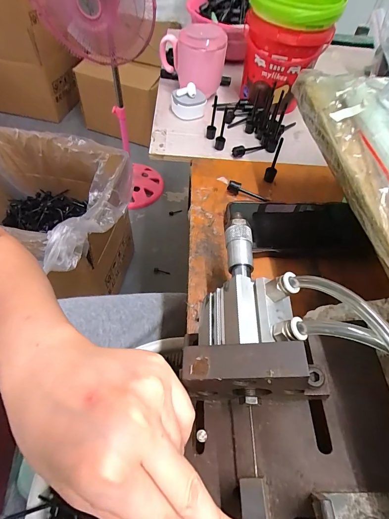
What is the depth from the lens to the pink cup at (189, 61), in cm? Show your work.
Edges: (207, 23), (207, 99)
Physical span across the view ≈ 13.0 cm
Span in pixels = 99 − 23 = 76 px
Focal length ≈ 290 px
Depth = focal length × physical span / span in pixels = 290 × 13.0 / 76 = 49.6 cm
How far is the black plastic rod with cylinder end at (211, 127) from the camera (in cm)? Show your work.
Edges: (217, 95), (208, 139)
Physical span across the view ≈ 6.7 cm
Span in pixels = √((217 − 208)² + (139 − 95)²) = 45 px
Depth = focal length × physical span / span in pixels = 290 × 6.7 / 45 = 43.2 cm
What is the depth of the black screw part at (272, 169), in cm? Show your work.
Edges: (283, 137), (266, 182)
Physical span across the view ≈ 6.3 cm
Span in pixels = √((283 − 266)² + (182 − 137)²) = 48 px
Depth = focal length × physical span / span in pixels = 290 × 6.3 / 48 = 38.1 cm
